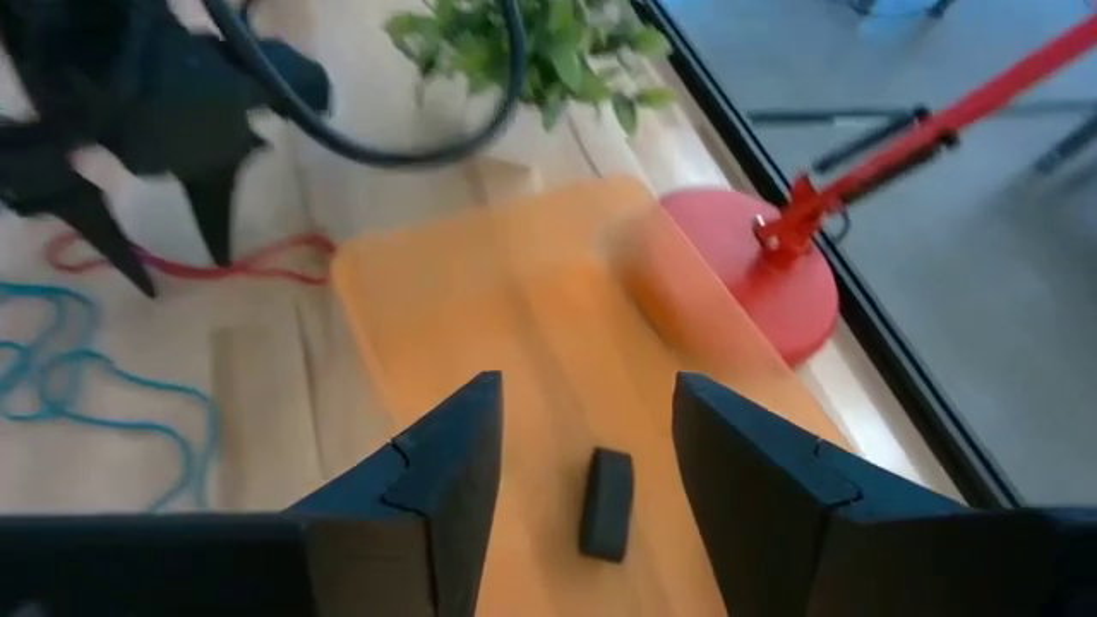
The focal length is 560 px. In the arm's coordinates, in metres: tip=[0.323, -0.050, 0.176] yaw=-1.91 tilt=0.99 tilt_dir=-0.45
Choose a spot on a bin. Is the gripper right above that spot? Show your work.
Bin: at (497, 326)
Where the gripper would land: (494, 574)
Offset right in the picture ≈ -0.007 m
Offset up in the picture ≈ 0.134 m
Picture right, in the arm's axes = (cos(yaw), sin(yaw)) = (cos(-1.91), sin(-1.91)) = (-0.333, -0.943)
Picture up, in the arm's axes = (-sin(yaw), cos(yaw)) = (0.943, -0.333)
Move = offset right × picture right + offset up × picture up = -0.007 × (-0.333, -0.943) + 0.134 × (0.943, -0.333) = (0.129, -0.038) m
Goal = tip + move = (0.323, -0.050) + (0.129, -0.038) = (0.452, -0.088) m
Length of the move = √(0.129² + (-0.038)²) = 0.134 m
Lined up (within 0.02 m)? 0.134 ≥ 0.02, so no
